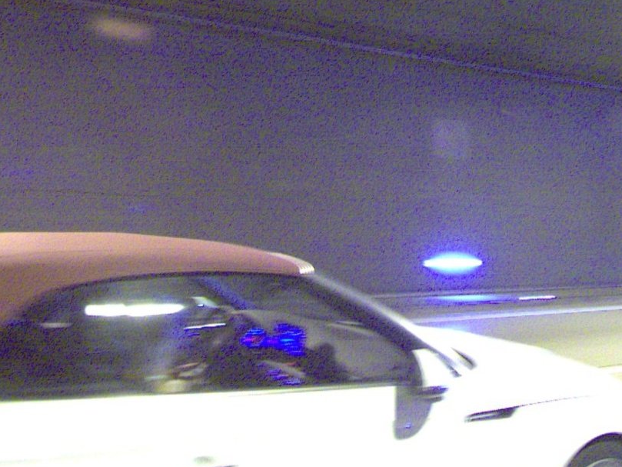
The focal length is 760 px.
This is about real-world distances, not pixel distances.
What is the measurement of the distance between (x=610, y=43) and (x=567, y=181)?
2754 mm

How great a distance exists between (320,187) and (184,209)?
8.29ft

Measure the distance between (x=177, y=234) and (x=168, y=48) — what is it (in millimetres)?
2648

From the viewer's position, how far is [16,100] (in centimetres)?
980

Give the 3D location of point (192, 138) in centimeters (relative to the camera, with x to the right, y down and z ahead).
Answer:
(-180, -137, 1127)

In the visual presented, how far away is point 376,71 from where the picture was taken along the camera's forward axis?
13.3 metres

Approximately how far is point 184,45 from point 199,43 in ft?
0.87

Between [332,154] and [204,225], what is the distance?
2.66 meters

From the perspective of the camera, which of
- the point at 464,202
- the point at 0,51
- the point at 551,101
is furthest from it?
the point at 551,101

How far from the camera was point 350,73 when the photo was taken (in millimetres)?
12991

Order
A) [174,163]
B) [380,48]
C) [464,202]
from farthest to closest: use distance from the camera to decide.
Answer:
[464,202] → [380,48] → [174,163]

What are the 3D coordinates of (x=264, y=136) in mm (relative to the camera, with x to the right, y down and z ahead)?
(-762, -1480, 11987)

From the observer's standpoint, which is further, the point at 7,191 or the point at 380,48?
the point at 380,48

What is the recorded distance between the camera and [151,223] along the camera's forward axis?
10870 millimetres

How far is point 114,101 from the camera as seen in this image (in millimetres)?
10576

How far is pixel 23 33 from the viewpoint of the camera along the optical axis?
985 centimetres

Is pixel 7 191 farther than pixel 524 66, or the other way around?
pixel 524 66

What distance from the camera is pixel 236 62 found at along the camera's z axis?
11695 millimetres

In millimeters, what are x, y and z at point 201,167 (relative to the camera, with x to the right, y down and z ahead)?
(-1674, -969, 11348)

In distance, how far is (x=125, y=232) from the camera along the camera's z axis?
34.9ft

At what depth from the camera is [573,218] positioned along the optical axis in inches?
638

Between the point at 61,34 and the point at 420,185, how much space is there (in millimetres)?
6813

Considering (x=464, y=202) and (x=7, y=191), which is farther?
(x=464, y=202)
